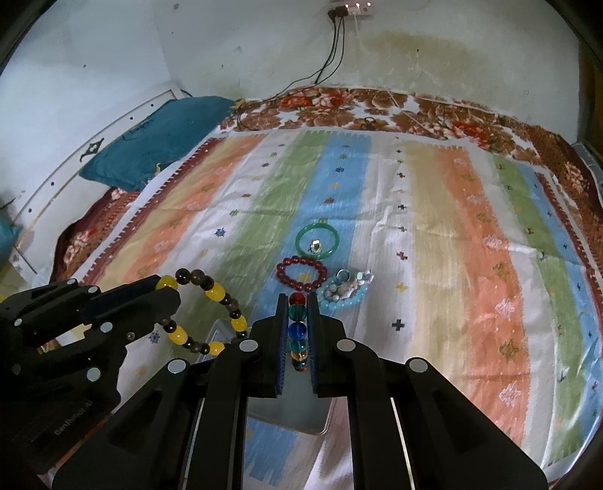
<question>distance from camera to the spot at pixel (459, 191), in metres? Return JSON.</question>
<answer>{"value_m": 0.420}</answer>
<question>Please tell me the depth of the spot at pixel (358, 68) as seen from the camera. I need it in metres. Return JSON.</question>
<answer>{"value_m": 0.700}</answer>
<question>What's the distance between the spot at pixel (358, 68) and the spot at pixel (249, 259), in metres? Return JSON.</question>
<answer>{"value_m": 0.857}</answer>
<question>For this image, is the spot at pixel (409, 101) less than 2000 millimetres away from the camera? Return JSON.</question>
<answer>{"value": true}</answer>
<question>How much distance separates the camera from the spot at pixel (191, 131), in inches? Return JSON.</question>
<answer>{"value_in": 29.4}</answer>
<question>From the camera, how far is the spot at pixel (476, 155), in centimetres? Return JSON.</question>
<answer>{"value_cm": 49.9}</answer>
